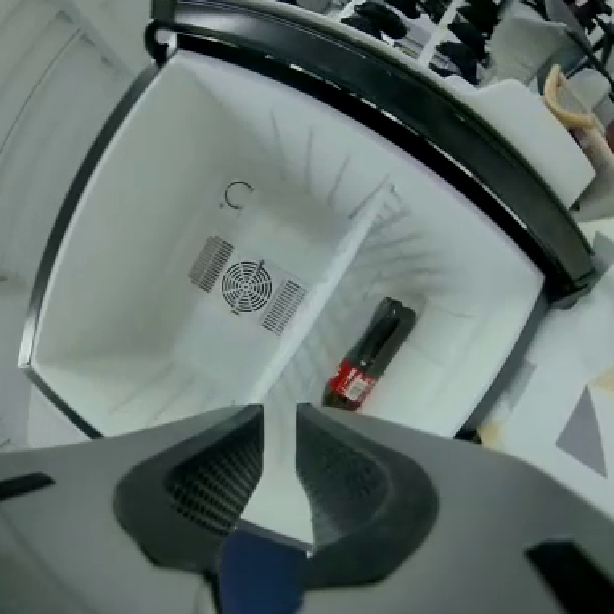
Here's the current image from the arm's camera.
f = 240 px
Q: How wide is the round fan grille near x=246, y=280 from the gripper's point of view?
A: 7.7 centimetres
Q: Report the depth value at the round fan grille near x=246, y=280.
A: 37.8 centimetres
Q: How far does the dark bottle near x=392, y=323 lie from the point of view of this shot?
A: 33.1 centimetres
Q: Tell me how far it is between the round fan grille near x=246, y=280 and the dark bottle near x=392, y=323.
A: 23.0 centimetres
